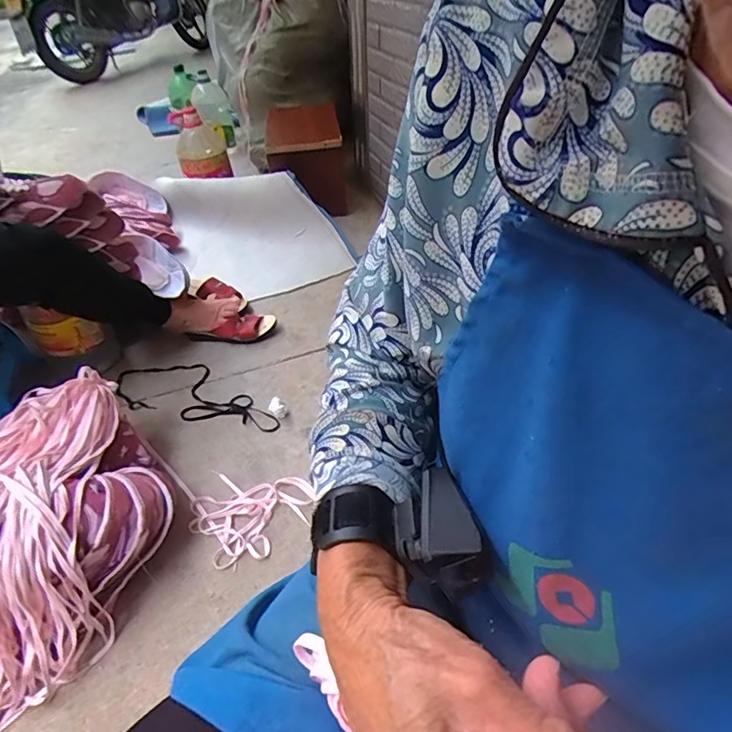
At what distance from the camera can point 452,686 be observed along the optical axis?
0.587ft

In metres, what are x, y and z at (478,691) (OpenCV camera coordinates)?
(0.040, 0.116, 0.177)

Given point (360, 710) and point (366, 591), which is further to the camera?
point (366, 591)

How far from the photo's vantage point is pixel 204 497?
897 mm

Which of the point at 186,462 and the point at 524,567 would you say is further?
the point at 186,462

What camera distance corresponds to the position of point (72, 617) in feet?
2.216

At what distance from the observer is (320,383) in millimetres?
1144

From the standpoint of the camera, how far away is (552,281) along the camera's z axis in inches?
7.65

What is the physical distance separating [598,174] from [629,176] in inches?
0.51

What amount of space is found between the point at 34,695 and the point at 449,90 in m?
0.866

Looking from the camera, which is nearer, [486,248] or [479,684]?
[479,684]

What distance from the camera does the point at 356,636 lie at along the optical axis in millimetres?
204

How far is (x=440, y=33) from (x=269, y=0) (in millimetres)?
2068

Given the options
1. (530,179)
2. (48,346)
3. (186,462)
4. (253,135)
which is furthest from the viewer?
(253,135)

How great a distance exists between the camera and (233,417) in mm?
1066

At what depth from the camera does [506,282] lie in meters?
0.212

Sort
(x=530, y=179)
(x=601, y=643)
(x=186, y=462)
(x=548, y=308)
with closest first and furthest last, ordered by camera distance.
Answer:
1. (x=530, y=179)
2. (x=548, y=308)
3. (x=601, y=643)
4. (x=186, y=462)

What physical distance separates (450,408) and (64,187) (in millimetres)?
1014

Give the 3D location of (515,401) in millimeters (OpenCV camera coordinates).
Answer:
(69, 16, 230)

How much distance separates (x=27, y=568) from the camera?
2.090ft

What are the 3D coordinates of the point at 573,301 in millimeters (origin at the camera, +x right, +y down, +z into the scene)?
(80, -25, 191)

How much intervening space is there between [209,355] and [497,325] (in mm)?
1089

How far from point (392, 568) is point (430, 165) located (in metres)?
0.200
